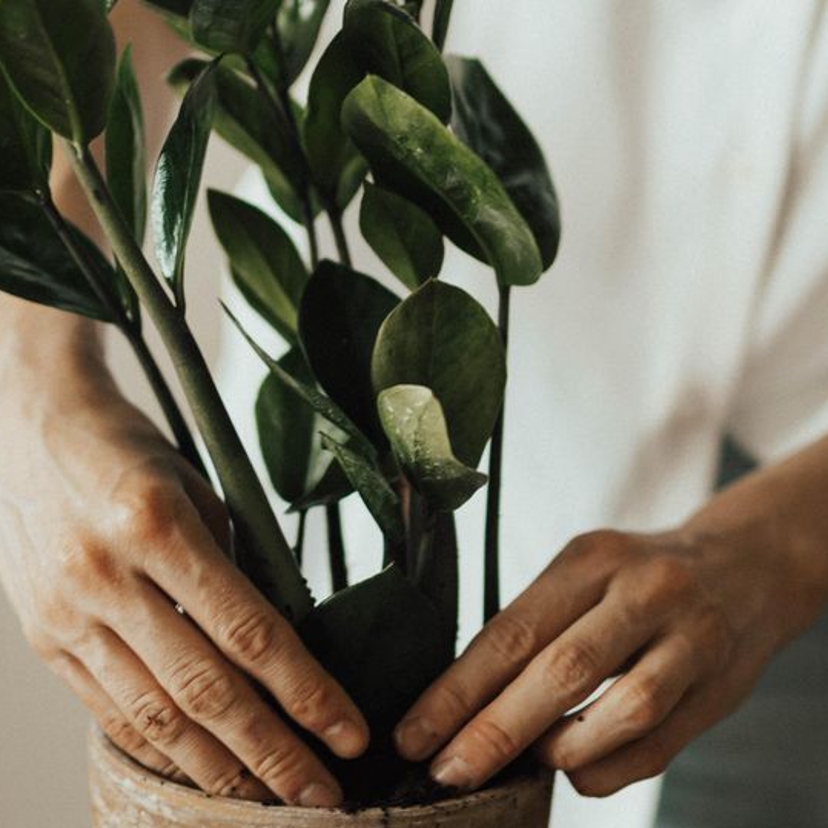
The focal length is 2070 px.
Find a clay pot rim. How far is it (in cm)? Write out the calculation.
Position in the image: (298, 813)
Edges: (92, 755), (547, 782)
Size in pixels = √((547 − 92)² + (782 − 755)²) = 456 px
Actual size ≈ 13.2 cm
Depth = focal length × actual size / size in pixels = 2070 × 13.2 / 456 = 59.9 cm
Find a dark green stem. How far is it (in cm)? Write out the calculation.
Position in the image: (208, 409)
Edges: (79, 146), (300, 616)
Size in pixels = √((300 − 79)² + (616 − 146)²) = 519 px
Actual size ≈ 15.5 cm
Depth = focal length × actual size / size in pixels = 2070 × 15.5 / 519 = 61.8 cm
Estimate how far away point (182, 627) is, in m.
0.606
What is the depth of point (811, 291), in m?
0.896
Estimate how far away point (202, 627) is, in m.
0.606
